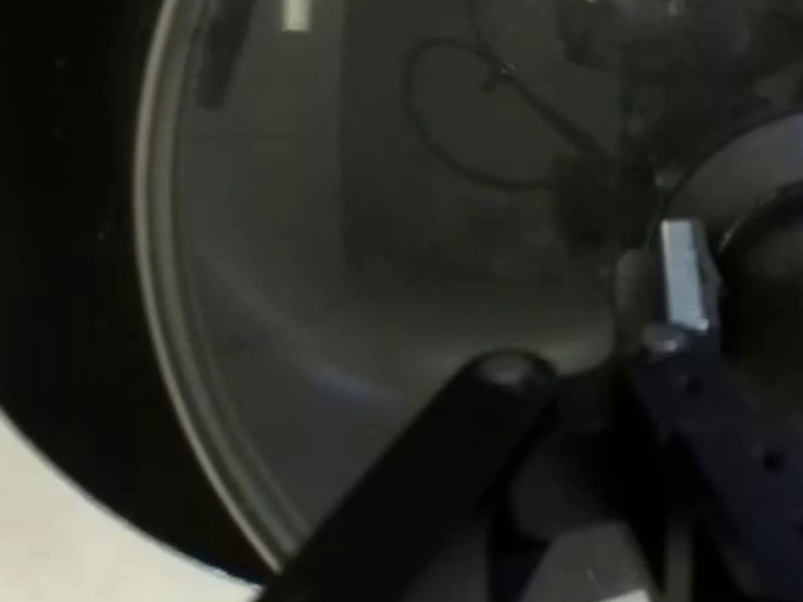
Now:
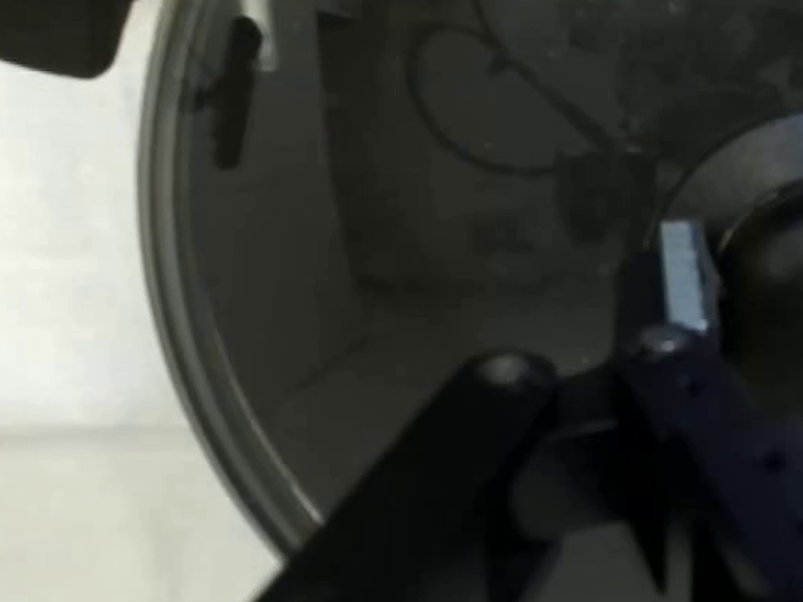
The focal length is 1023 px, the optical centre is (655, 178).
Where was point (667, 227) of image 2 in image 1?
moved
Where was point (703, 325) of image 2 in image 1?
on the gripper
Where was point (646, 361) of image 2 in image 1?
on the gripper
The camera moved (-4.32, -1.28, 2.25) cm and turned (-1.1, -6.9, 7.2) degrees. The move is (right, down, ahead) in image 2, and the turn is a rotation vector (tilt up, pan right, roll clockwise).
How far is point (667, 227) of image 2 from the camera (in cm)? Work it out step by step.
Match in image 1: it moved, so can't triangulate
Estimated depth ~ 16.3 cm
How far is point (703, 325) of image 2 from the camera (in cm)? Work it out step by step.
Match in image 1: it moves with the camera, so can't triangulate
Estimated depth ~ 13.1 cm
